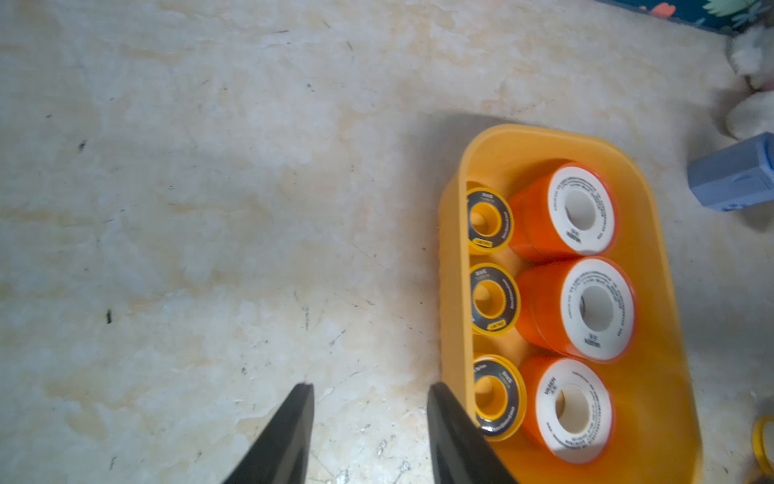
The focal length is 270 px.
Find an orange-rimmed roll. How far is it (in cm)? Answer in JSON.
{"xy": [562, 209], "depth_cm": 21.1}
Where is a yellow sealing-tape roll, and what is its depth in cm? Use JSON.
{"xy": [490, 215], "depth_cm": 23.8}
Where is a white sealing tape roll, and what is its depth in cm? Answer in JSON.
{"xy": [568, 422], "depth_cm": 20.8}
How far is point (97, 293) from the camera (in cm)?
19.2
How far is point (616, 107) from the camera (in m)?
0.318
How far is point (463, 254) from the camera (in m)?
0.173
